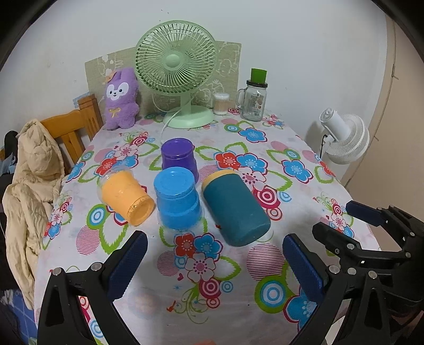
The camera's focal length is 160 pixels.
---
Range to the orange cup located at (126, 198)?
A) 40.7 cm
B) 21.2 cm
B

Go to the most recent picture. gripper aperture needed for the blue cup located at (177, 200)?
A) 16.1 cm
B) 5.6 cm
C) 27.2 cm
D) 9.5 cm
B

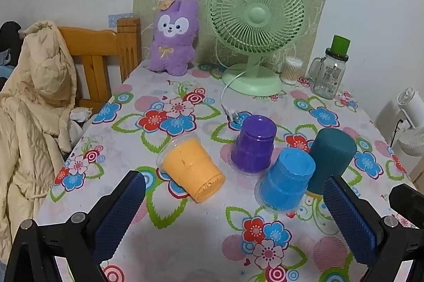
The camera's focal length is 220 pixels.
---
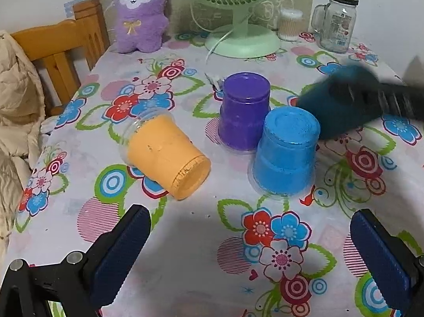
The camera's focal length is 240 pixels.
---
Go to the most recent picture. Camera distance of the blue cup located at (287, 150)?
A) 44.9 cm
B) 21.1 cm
B

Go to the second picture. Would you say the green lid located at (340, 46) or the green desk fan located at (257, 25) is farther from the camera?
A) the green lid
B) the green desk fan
A

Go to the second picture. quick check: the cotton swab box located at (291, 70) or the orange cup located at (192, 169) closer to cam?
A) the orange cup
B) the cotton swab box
A

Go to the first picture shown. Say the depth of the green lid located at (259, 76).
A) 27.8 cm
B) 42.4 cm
B

